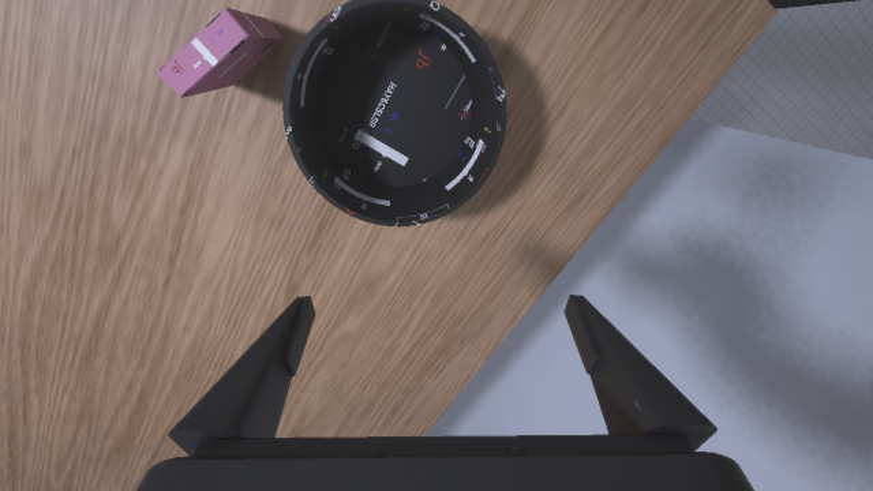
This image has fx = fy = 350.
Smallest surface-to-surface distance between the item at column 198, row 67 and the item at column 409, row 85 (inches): 0.7
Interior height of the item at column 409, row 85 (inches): 2.3
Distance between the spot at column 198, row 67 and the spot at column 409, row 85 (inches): 5.3
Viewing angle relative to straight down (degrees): 30
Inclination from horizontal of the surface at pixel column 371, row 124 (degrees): 0
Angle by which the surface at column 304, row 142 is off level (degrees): 86
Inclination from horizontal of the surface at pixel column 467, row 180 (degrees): 86
